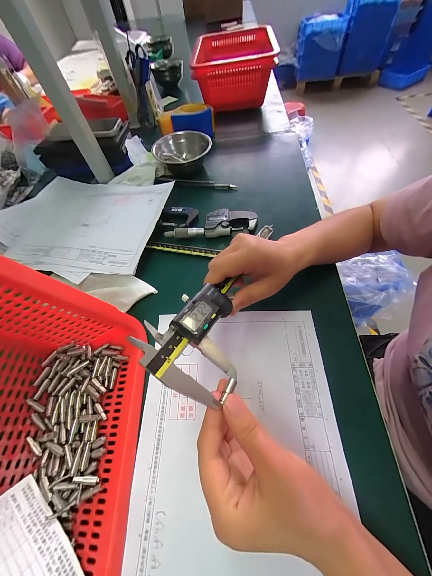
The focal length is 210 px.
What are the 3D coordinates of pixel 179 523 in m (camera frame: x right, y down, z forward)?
(-0.033, 0.218, 0.198)

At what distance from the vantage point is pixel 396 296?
548 mm

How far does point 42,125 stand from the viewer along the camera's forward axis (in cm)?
48.8

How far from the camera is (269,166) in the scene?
1.618 feet

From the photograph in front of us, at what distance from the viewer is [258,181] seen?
45.1 centimetres

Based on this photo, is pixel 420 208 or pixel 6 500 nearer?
pixel 6 500

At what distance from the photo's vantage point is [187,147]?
506mm

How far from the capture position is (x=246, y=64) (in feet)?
1.661

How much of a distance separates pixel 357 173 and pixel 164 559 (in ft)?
6.790

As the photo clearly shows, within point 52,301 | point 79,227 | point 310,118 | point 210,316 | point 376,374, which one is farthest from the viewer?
point 310,118

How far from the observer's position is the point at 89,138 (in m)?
0.420

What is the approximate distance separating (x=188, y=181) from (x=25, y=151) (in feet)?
1.238

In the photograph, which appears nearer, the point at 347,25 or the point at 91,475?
the point at 91,475

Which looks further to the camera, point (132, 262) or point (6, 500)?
point (132, 262)

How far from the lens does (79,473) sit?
0.210 m

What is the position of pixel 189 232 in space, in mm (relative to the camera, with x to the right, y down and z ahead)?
(-46, -97, 374)

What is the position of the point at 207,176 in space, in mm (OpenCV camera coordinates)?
(-19, -264, 507)

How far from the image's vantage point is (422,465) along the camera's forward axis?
0.789ft

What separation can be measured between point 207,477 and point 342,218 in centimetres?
34.2

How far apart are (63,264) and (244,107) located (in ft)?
2.106

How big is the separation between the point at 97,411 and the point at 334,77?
2.732 m

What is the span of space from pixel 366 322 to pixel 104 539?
64.1 cm

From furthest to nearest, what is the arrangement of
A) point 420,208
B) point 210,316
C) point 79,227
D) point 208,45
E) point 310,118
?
point 310,118, point 208,45, point 79,227, point 420,208, point 210,316
